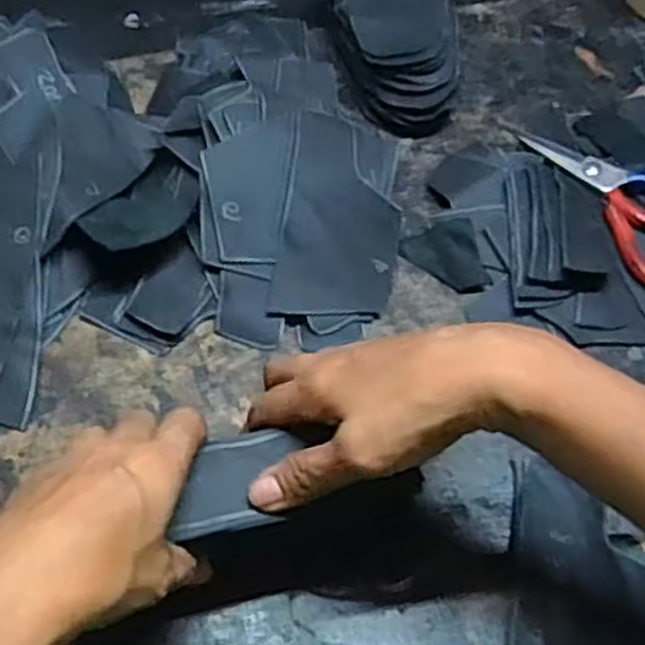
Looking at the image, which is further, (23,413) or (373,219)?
(373,219)

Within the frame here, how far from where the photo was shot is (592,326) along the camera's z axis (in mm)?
508

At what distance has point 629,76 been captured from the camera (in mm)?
662

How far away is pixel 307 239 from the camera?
1.662ft

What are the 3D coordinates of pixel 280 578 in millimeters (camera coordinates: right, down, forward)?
(-21, 124, 411)

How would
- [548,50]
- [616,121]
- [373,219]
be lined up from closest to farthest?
[373,219], [616,121], [548,50]

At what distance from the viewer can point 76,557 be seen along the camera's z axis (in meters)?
0.292

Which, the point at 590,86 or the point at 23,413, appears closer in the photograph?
the point at 23,413

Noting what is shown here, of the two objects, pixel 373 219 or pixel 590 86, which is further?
pixel 590 86

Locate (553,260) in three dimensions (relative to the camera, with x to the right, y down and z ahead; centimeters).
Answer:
(13.7, -3.8, 50.7)

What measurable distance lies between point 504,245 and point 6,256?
1.006 ft

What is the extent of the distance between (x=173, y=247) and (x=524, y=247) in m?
0.219

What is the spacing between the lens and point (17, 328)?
1.557ft

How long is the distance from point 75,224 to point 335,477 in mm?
245

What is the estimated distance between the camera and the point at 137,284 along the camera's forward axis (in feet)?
1.687

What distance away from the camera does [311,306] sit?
503 millimetres

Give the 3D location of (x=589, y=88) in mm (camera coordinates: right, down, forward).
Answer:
(205, -182, 649)

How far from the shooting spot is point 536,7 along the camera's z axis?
717 millimetres

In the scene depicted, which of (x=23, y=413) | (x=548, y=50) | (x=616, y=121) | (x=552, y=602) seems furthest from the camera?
(x=548, y=50)

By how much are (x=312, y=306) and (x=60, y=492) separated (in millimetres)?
224

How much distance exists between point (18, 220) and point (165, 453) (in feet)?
0.716

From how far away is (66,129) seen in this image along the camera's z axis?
524mm

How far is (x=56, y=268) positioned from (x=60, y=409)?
0.094m
